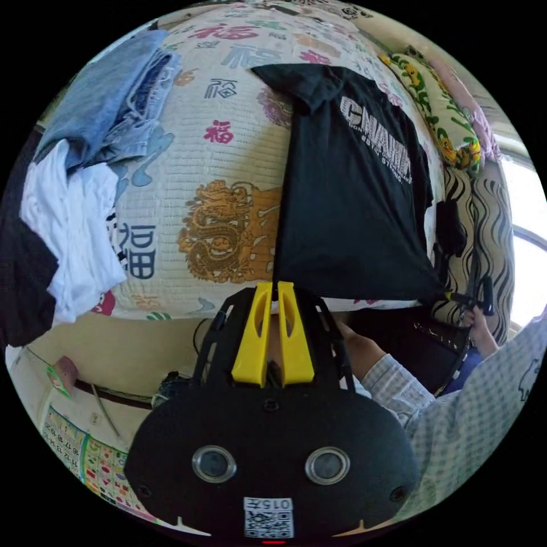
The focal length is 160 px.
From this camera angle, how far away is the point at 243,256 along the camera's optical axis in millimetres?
254

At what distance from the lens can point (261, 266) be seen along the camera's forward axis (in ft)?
0.884

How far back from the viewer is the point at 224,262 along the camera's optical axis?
244mm

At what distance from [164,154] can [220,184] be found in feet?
0.360

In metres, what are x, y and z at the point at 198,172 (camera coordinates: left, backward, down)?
(0.118, -0.194, -0.163)

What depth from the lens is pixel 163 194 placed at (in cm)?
18.3

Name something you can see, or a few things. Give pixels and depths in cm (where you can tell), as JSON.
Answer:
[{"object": "black t-shirt", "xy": [352, 188]}, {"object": "patterned bedspread", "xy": [228, 188], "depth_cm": 21.9}]

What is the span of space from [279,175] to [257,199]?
5.9 cm

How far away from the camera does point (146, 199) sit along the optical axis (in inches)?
6.87

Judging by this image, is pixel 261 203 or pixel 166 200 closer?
pixel 166 200

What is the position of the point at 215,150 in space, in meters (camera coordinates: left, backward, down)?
(0.095, -0.191, -0.204)

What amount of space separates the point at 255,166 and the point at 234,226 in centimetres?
10.9

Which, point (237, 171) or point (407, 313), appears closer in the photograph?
point (237, 171)

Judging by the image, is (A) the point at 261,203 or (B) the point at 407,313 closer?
(A) the point at 261,203

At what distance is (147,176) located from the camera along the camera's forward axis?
0.543ft

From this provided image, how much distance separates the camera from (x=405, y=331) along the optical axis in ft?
2.175

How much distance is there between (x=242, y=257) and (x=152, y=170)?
20.9cm

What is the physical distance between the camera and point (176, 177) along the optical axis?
18.4 cm
